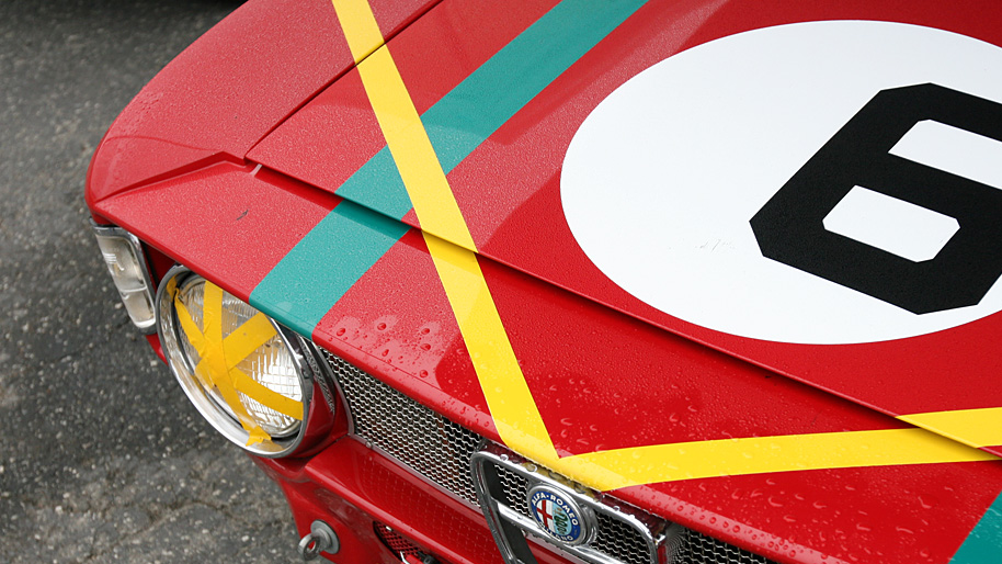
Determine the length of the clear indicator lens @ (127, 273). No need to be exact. Around 0.1 m.
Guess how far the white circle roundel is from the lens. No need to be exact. Around 1.2 m.
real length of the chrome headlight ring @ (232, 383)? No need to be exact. Around 0.2 m.
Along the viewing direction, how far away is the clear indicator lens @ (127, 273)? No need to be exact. Around 1.4 m.
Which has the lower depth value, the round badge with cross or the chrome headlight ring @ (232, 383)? The round badge with cross.
